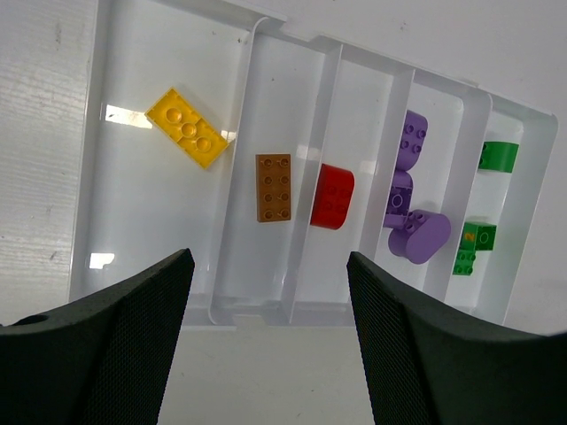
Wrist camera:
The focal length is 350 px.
Moving the green brick at (499,154) over to the red lego at (335,185) requires a horizontal shift in the frame to the left.
With the yellow brick at (172,114) as the reference, the red lego at (335,185) lies to the right in the picture.
The yellow brick at (172,114) is the target; the vertical direction the red lego at (335,185) needs to travel in the image is up.
